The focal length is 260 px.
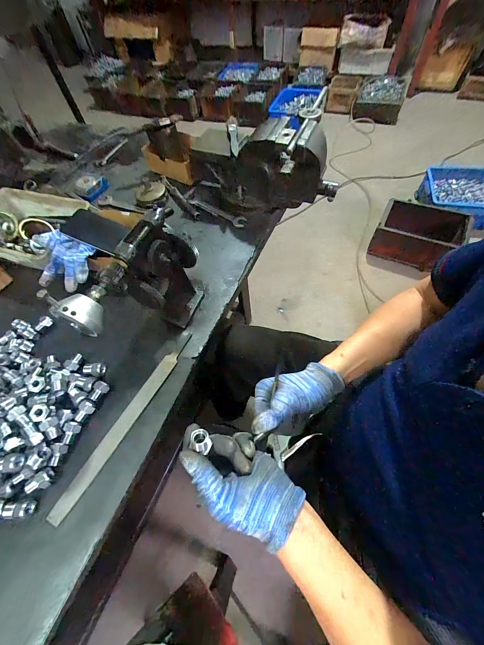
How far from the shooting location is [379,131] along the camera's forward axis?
6.323 ft

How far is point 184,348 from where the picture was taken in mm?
446

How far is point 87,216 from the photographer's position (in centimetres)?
56.1

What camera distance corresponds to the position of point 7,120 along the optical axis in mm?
685

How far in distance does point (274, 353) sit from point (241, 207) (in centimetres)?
34.7

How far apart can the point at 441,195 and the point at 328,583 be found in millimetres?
1744

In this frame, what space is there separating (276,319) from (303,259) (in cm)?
36.9

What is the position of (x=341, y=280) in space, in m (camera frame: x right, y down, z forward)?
(0.486, -0.206, 1.286)

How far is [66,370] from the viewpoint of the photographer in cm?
42.3

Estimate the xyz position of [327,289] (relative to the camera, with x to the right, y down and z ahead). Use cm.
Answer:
(41.4, -16.1, 126.7)

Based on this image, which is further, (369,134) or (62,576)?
(369,134)

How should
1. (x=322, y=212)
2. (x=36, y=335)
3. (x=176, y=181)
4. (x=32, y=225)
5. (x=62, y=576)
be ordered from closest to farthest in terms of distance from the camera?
(x=62, y=576), (x=36, y=335), (x=32, y=225), (x=176, y=181), (x=322, y=212)

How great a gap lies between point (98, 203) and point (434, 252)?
1367 millimetres

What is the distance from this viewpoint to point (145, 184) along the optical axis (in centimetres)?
63.5

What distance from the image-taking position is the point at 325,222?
1528 millimetres

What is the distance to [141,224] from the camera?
35.9cm

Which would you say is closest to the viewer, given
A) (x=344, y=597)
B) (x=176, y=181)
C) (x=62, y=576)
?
(x=344, y=597)

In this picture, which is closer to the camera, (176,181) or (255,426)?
(255,426)

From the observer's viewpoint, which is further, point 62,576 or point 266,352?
point 266,352

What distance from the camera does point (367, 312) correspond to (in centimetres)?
112.7

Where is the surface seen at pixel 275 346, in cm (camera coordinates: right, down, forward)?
(7.3, 5.2, 57.9)

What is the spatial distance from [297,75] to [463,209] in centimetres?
181.1

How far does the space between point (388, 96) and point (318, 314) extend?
6.691 feet
